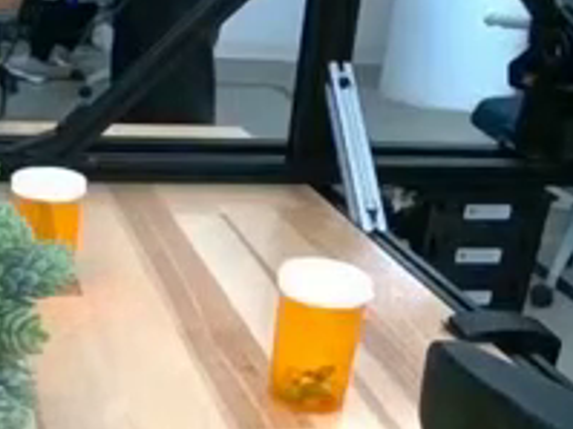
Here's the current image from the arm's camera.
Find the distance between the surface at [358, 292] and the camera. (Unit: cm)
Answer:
48.0
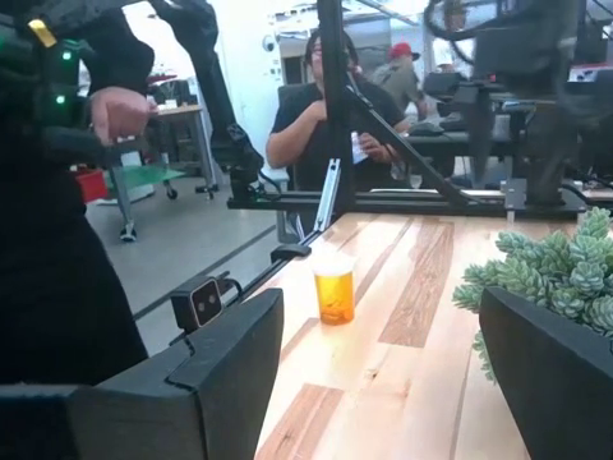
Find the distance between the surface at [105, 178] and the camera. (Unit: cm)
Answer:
357.0
